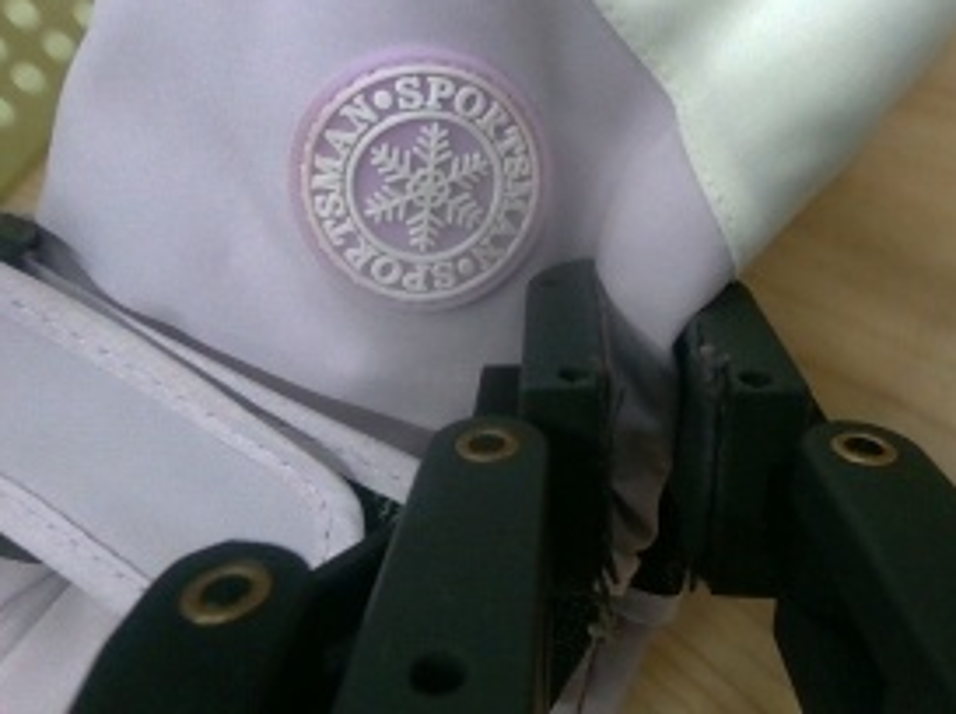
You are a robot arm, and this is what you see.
<question>I need the width of the snowflake badge. I need it in millimetres. Tell me briefly.</question>
<answer>Maybe 29 mm.</answer>
<question>Quick one: depth of the snowflake badge (millimetres)? Tell me briefly.</question>
<answer>91 mm.</answer>
